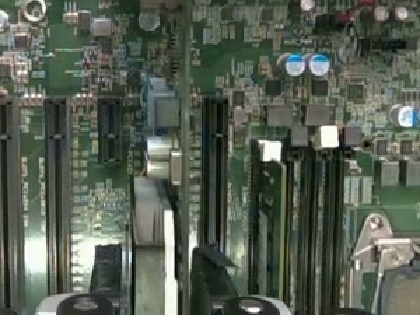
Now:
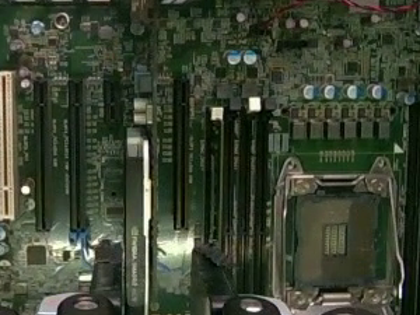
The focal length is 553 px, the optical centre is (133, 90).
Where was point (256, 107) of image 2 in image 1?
[332, 141]
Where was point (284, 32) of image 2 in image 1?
[369, 27]
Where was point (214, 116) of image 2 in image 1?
[268, 156]
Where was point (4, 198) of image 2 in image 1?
out of view
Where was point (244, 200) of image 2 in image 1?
[306, 276]
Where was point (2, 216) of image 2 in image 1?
out of view
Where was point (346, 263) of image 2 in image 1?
out of view
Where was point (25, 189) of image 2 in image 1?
out of view
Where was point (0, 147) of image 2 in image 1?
out of view
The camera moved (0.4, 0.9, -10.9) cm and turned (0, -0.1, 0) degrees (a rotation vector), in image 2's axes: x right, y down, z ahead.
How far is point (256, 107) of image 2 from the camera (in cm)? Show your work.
Same point in image 1: (332, 141)
Lens distortion: small
With the camera's turn undone = (332, 141) rotated by (0, 0.1, 0) degrees = (333, 141)
Parallax in x = 333 - 256 = 77 px
Pixels from centre = 333 - 133 = 200 px
Depth = (focal length * move right - pixels from centre * move ahead) / parallax = (553 * 0.4 - 200 * (-10.9)) / 77 = (221.2 - (-2180)) / 77 = 2401.2 / 77 = 31.2 cm
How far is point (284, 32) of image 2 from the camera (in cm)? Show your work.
Same point in image 1: (369, 27)
Lens distortion: small
With the camera's turn undone = (369, 27) rotated by (0, 0.1, 0) degrees = (370, 27)
Parallax in x = 370 - 284 = 86 px
Pixels from centre = 370 - 133 = 237 px
Depth = (focal length * move right - pixels from centre * move ahead) / parallax = (553 * 0.4 - 237 * (-10.9)) / 86 = (221.2 - (-2583.3)) / 86 = 2804.5 / 86 = 32.6 cm
